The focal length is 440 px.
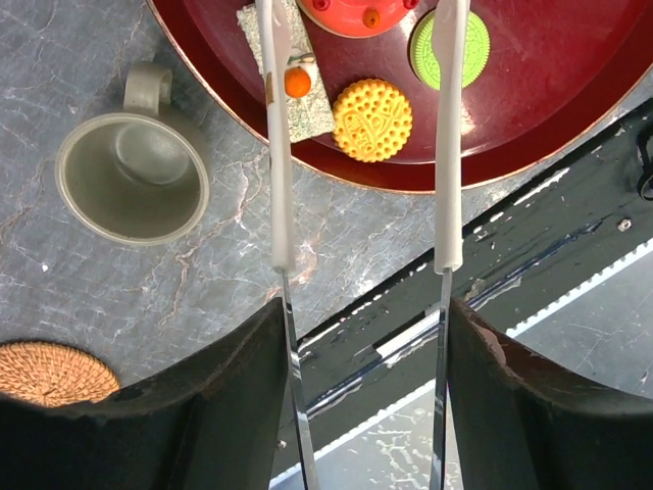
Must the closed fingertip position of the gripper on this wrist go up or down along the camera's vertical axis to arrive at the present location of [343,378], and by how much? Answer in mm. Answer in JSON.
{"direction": "down", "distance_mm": 96}

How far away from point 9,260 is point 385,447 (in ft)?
1.159

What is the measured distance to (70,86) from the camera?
0.241 metres

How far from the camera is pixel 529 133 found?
278mm

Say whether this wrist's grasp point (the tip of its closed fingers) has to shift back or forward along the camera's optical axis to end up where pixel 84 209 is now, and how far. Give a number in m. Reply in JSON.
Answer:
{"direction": "forward", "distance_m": 0.075}

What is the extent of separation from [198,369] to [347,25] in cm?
18.2

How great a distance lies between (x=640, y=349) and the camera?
0.419 metres

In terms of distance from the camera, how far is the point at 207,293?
0.319 meters

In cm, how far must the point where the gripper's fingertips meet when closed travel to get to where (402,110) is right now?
14.4

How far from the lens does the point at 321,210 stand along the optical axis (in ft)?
0.973

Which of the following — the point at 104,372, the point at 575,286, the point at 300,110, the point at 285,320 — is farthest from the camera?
the point at 575,286

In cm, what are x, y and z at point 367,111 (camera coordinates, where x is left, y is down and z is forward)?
(-2.4, -7.5, 24.9)

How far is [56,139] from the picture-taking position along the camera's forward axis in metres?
0.254

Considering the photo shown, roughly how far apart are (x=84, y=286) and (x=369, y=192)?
19.7 centimetres

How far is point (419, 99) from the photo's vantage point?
260mm

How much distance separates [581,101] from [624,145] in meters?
0.066

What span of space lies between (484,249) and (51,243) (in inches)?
11.49

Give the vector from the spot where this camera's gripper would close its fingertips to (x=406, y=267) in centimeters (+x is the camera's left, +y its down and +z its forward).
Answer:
(-4.8, -0.2, 18.4)

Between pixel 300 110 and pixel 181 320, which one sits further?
pixel 181 320

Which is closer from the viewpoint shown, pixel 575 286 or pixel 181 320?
pixel 181 320

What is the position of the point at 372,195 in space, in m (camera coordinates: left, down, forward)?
(-0.032, -0.033, 0.295)

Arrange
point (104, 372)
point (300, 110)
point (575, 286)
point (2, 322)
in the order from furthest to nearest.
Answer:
1. point (575, 286)
2. point (104, 372)
3. point (2, 322)
4. point (300, 110)

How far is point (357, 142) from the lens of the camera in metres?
0.259

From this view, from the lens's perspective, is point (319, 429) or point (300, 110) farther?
point (319, 429)

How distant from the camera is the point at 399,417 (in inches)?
16.42

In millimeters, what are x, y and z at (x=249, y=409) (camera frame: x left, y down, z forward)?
(16, 35, 96)

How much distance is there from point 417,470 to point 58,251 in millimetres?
401
